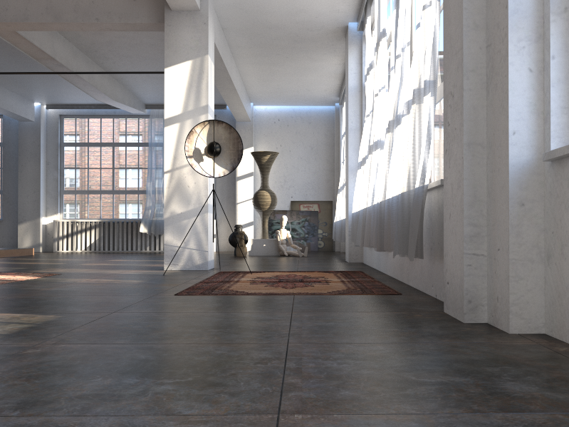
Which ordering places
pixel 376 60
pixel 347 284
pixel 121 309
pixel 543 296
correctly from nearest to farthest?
1. pixel 543 296
2. pixel 121 309
3. pixel 347 284
4. pixel 376 60

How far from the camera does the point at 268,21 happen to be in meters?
10.5

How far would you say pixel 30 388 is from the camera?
6.60ft

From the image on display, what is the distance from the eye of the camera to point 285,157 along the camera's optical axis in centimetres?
1740

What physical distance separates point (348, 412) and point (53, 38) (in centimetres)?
1073

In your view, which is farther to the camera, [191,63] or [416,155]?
[191,63]

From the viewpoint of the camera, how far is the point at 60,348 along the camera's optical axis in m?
2.70

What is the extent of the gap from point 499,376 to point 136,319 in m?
2.19

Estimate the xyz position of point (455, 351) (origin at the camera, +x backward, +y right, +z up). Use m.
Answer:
(-2.57, 0.71, -0.57)

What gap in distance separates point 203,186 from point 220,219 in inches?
353

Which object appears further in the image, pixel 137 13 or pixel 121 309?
pixel 137 13

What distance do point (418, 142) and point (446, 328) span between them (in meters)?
1.94

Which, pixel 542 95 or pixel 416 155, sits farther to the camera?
pixel 416 155

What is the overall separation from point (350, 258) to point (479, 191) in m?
7.13

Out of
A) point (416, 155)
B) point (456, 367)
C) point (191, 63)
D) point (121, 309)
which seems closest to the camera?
point (456, 367)

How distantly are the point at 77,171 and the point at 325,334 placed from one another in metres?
15.7

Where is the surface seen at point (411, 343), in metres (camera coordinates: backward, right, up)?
(-2.76, 0.56, -0.57)

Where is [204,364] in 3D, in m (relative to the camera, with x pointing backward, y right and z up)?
(-2.35, -0.30, -0.56)

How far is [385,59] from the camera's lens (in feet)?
24.8

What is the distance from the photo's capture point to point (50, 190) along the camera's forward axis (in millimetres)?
17555

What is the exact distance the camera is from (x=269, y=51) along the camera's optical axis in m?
12.2

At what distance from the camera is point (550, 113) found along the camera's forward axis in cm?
294

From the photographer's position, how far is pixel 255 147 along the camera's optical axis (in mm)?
17434
